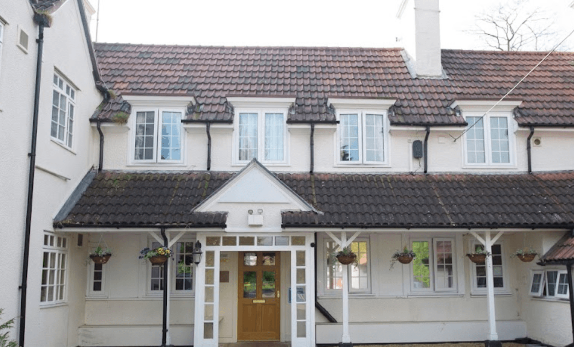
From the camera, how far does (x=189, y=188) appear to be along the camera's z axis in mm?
13271

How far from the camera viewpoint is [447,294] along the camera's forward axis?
14.0 metres

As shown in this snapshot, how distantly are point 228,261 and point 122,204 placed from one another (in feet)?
10.4

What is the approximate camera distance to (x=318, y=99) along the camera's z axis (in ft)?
48.8

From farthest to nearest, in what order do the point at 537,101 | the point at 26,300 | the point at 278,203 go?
1. the point at 537,101
2. the point at 278,203
3. the point at 26,300

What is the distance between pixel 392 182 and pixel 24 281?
867cm

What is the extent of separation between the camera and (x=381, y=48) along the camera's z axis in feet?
58.0

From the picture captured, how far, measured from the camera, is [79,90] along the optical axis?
44.3ft

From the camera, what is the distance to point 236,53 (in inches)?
670

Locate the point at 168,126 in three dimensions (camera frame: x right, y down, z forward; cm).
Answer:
(-318, -125, 1448)

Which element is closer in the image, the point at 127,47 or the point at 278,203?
the point at 278,203

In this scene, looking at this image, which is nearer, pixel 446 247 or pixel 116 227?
pixel 116 227

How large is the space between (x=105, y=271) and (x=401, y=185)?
26.2 ft

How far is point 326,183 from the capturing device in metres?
13.7

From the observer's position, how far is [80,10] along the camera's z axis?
533 inches

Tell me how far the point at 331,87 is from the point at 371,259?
5017mm

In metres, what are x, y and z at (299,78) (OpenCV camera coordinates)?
(0.36, -2.81, 15.83)

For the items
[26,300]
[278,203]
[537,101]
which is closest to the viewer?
[26,300]

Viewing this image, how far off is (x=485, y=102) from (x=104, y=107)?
1031 cm

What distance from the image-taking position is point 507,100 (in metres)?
14.4

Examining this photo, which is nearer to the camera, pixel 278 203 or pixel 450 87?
pixel 278 203

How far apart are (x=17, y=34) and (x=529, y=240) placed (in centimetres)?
1253

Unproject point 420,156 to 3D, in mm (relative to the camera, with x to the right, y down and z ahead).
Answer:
(3581, -455, 14245)
